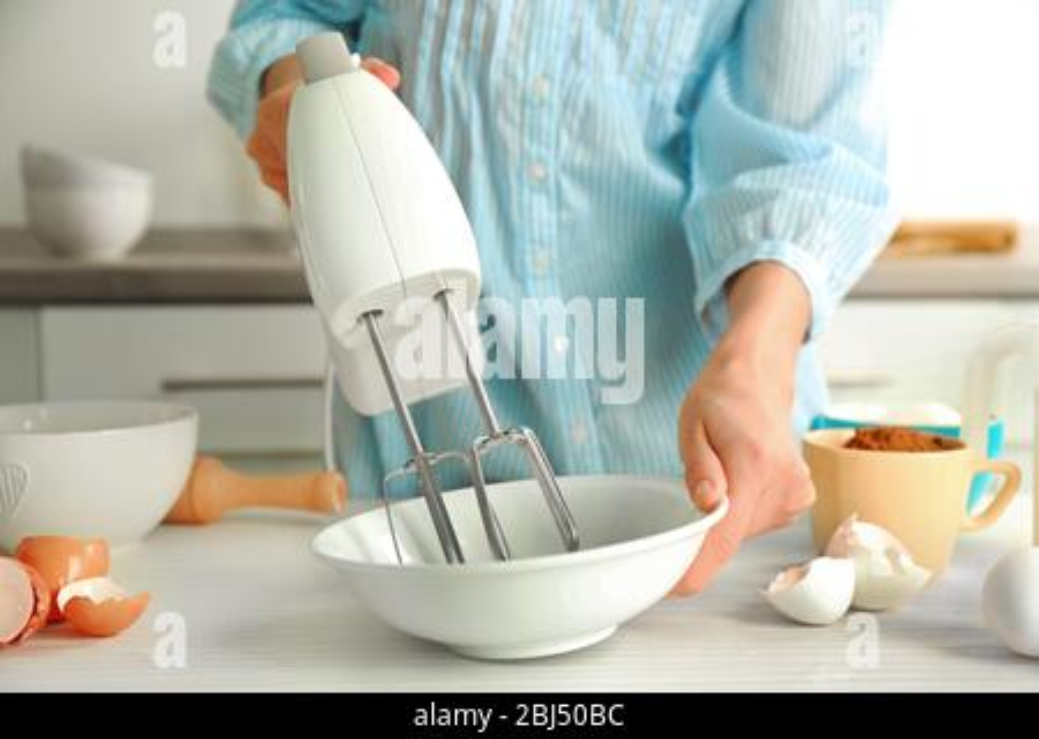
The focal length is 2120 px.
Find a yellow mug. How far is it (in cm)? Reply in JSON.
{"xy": [901, 493], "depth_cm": 123.4}
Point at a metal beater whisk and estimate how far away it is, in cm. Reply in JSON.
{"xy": [467, 456], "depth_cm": 113.2}
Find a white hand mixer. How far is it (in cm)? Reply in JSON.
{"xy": [395, 273], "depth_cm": 109.8}
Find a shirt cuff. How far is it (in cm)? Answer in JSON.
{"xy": [753, 255], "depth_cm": 135.2}
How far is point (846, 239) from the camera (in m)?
1.369
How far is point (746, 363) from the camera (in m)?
1.246
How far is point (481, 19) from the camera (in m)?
1.492
